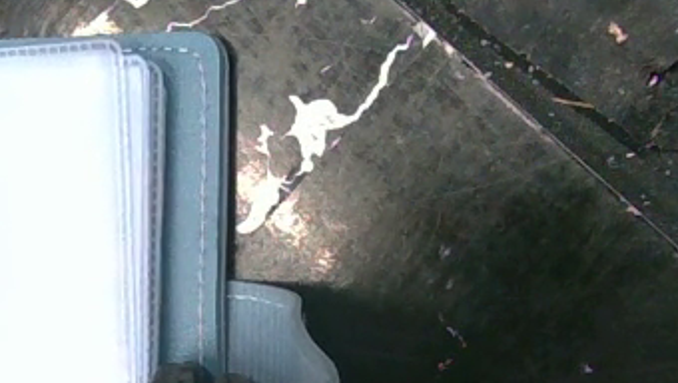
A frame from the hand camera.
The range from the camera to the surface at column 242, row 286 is 5.7 inches.
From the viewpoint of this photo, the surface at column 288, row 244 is 5.7 inches away.
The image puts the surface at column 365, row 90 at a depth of 5.6 inches.
